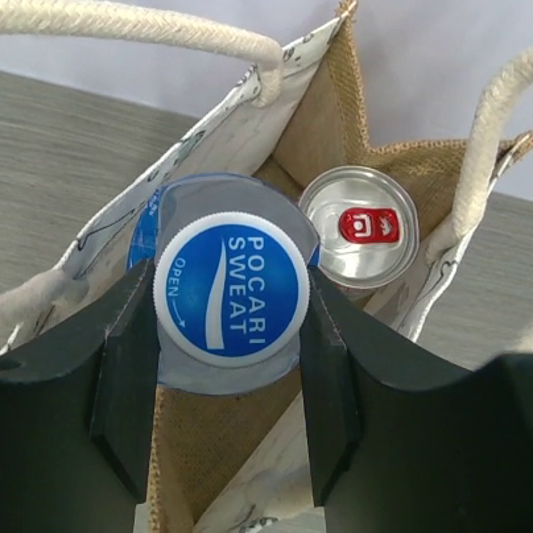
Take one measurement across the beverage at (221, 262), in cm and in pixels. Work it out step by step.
Physical size ≈ 6.2 cm
Edges: (196, 392), (238, 176)
Size in the image = sqrt((238 - 196)^2 + (392 - 176)^2) = 220 px
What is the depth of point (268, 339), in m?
0.114
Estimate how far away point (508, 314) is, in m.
0.339
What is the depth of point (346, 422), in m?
0.083
